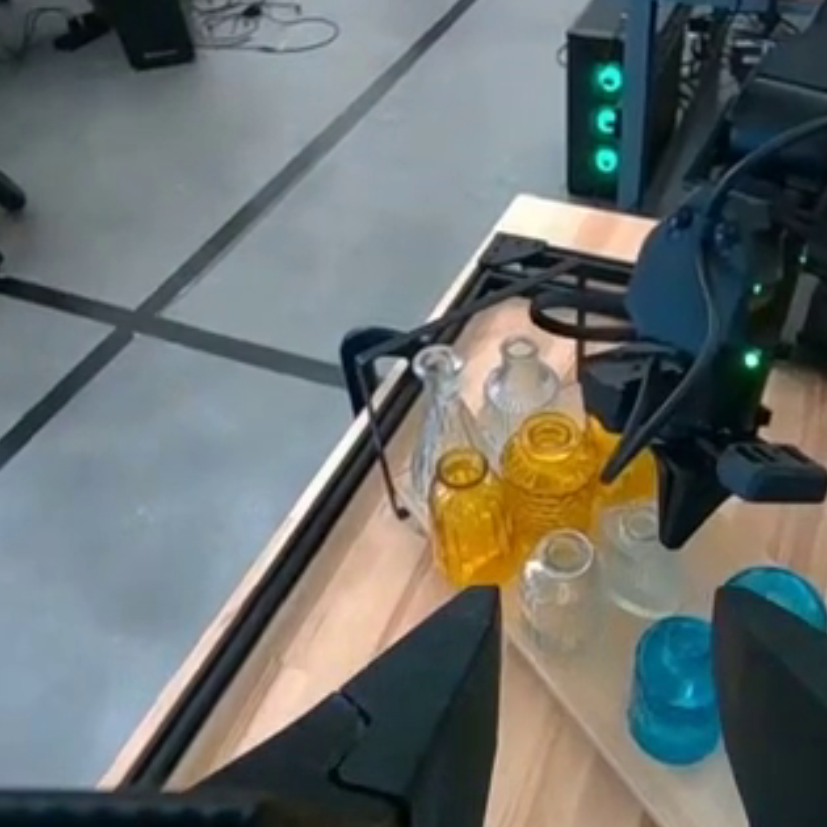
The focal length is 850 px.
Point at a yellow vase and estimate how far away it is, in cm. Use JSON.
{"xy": [468, 494], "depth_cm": 57.8}
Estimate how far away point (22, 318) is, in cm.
228.8
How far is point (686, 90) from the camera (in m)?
2.563
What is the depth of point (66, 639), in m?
1.645
